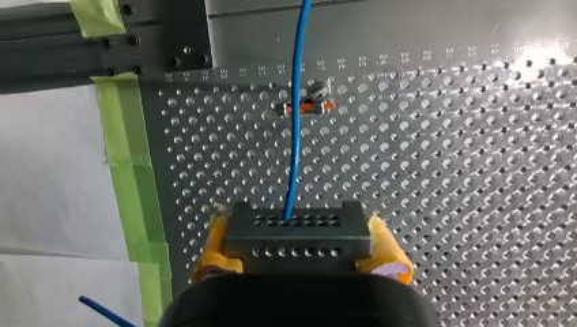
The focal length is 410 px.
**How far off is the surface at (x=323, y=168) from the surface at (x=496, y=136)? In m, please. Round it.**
Roughly 0.17 metres

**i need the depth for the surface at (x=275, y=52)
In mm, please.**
Roughly 408 millimetres

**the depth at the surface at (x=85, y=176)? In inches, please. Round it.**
Roughly 19 inches

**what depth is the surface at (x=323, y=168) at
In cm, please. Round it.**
Roughly 43 centimetres

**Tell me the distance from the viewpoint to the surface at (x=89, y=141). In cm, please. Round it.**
Roughly 46 centimetres

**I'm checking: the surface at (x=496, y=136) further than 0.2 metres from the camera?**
Yes

